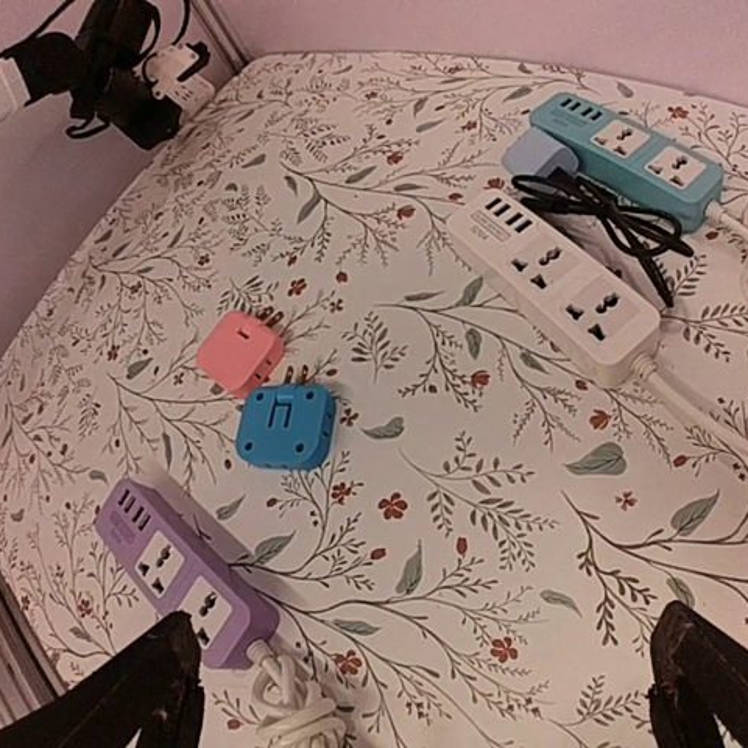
I want a half-size crop that includes the pink adapter near <246, 351>. Which half do I discard, right or left?
1: left
2: right
2: right
Pushing a blind up over this picture from the bottom, which disappears first: the pink adapter near <246, 351> or the purple strip near <184, 569>?
1: the pink adapter
2: the purple strip
2: the purple strip
A scanner reads this picture one horizontal line at a time, beginning with the top line. Which of the purple strip near <184, 569> or the blue adapter near <287, 426> does it reach first?
1: the purple strip
2: the blue adapter
2: the blue adapter
Which half of the frame is the worse place to drop a tool that must not touch the purple strip near <184, 569>, left or right?
1: right
2: left
2: left
Would you disagree or agree that, from the camera's view, the purple strip near <184, 569> is not on the gripper's right?
1: agree
2: disagree
1: agree
